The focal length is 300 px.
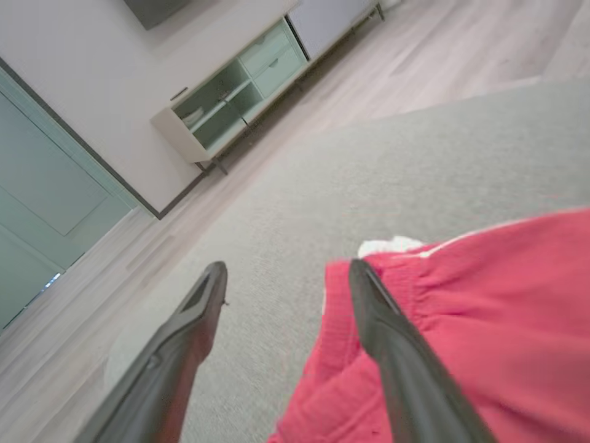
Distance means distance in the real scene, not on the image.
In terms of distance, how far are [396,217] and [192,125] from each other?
1.832 meters

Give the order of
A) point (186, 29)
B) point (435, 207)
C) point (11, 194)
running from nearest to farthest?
point (435, 207)
point (186, 29)
point (11, 194)

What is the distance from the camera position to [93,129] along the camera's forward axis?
1.764 m

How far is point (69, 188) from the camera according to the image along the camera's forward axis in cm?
246.8

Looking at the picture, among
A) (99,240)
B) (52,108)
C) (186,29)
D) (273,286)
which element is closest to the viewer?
(273,286)

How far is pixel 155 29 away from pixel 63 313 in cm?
185.2

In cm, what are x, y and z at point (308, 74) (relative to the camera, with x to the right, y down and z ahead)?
(11.0, -124.3, 266.6)

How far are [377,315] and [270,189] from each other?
0.350 meters

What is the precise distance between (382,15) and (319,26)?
0.761 m

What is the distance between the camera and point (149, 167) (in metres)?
1.970

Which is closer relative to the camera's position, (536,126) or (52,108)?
(536,126)

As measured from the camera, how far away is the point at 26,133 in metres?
2.251

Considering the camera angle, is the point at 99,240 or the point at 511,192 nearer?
the point at 511,192

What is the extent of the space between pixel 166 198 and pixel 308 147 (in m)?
1.843

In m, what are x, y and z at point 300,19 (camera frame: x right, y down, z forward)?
(0.037, -1.327, 2.081)

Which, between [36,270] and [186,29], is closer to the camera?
[186,29]

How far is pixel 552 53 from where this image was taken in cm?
95.4

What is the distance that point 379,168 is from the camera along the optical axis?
29.2 cm

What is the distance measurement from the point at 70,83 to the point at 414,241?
2134 mm

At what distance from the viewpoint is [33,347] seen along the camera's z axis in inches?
66.55

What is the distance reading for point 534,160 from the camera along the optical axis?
0.192 meters

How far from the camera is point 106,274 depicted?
6.153 ft

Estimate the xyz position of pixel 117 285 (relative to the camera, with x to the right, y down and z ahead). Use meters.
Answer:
(-0.996, 0.355, 1.628)
